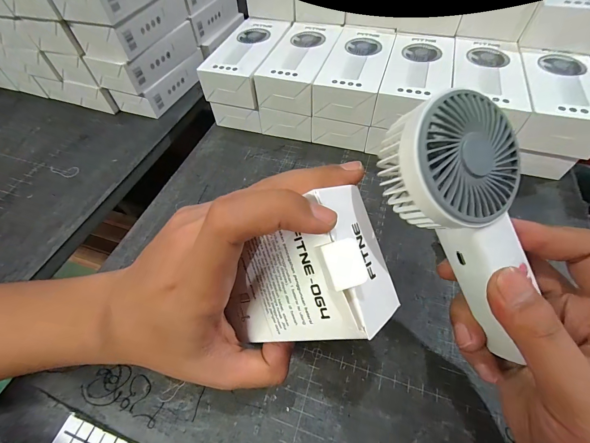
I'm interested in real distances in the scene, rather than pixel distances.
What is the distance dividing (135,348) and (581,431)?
20.6cm

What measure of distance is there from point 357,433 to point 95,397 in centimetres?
19.5

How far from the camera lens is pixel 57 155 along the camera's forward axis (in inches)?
14.78

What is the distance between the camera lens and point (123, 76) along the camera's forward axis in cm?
36.1

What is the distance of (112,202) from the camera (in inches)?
13.23

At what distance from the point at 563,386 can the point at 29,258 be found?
1.363 feet

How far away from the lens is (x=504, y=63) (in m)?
0.303

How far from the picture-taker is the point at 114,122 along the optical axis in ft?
1.375

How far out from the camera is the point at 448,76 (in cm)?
29.7

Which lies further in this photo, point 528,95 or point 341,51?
point 341,51

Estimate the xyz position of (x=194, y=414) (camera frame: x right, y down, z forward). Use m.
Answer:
(-0.073, 0.140, 0.204)

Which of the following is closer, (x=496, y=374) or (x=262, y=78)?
(x=496, y=374)

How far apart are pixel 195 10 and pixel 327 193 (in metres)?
0.466

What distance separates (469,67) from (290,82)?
19.4 centimetres

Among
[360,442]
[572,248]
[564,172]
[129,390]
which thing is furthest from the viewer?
[564,172]

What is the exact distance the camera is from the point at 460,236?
0.140 meters

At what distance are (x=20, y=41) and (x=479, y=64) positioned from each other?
1.867ft

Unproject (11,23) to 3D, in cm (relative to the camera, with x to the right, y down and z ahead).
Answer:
(-35.5, -24.8, 35.2)

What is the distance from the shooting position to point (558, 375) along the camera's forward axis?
116mm

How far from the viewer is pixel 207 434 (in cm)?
19.7

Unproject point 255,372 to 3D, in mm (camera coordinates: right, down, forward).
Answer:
(-22, 84, 156)

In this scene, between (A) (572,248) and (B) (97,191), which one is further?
(B) (97,191)

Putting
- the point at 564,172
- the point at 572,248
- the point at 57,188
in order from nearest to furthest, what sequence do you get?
1. the point at 572,248
2. the point at 564,172
3. the point at 57,188
